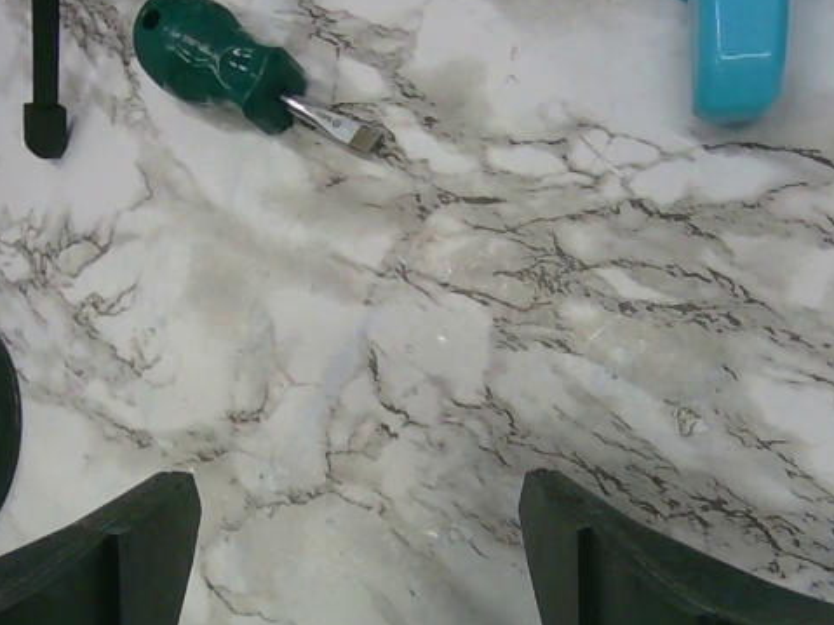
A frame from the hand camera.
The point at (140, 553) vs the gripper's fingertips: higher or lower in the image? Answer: lower
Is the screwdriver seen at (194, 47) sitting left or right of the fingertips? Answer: left
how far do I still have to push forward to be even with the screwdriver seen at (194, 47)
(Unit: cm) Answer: 14.8cm
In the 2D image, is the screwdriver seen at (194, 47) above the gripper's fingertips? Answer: yes
